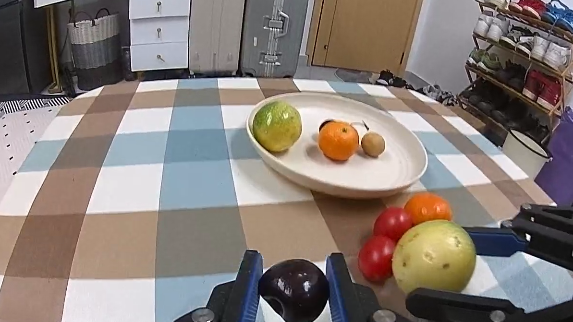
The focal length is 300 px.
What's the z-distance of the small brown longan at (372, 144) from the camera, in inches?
Its depth is about 12.3 in.

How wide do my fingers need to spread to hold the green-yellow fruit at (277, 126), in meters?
Best guess: 0.049 m.

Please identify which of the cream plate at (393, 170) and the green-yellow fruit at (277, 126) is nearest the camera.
Pretty sure it's the green-yellow fruit.

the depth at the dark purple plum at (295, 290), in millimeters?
The dark purple plum at (295, 290) sits about 105 mm away.

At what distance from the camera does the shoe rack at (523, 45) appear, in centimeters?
104.4 cm from the camera.

